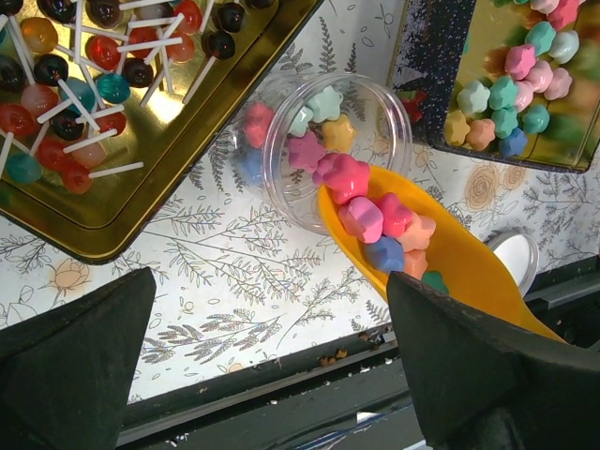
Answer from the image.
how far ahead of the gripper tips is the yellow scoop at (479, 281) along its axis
I'd say 3.6 cm.
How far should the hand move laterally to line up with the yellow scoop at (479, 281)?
11.4 cm right.
